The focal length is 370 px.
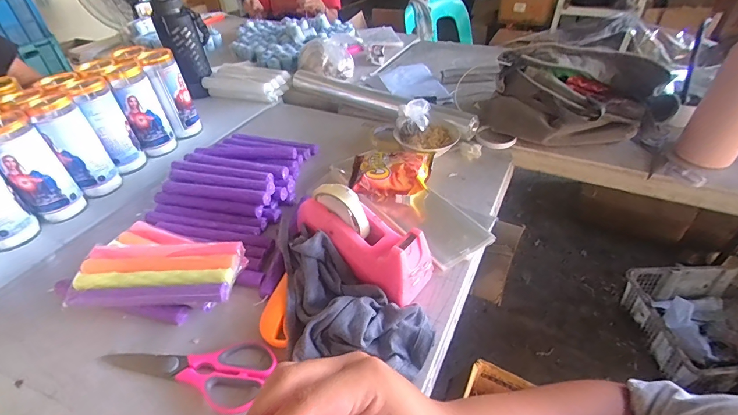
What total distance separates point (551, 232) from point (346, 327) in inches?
54.56

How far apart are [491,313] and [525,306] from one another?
0.403ft

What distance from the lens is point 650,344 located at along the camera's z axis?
111.7 centimetres

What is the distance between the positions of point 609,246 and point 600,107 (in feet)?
3.426

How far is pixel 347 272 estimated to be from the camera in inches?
19.20

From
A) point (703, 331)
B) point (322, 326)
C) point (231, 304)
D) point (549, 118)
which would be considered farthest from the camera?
point (703, 331)

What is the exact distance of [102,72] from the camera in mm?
699

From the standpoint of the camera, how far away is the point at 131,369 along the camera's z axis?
0.425 m

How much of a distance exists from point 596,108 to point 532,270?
82.8 cm

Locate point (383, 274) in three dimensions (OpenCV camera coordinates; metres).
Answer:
(0.018, 0.082, 0.461)

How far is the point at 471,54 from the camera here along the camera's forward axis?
1051 millimetres

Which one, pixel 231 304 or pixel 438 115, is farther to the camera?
pixel 438 115

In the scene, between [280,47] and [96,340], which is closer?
[96,340]

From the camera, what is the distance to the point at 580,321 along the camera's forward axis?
124.0 centimetres

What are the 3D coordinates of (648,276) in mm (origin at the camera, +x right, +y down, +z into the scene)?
(900, 222, 1204)

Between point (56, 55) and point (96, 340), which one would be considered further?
point (56, 55)

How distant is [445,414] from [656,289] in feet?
4.481

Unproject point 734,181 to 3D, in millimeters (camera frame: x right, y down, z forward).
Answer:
(622, -45, 636)

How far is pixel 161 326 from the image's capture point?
0.463 meters

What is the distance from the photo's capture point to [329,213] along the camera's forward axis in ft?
1.585

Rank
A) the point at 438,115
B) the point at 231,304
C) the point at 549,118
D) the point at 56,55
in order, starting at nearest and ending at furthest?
1. the point at 231,304
2. the point at 549,118
3. the point at 438,115
4. the point at 56,55

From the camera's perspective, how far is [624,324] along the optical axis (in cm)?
122.6

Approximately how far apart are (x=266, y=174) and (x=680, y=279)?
1333mm
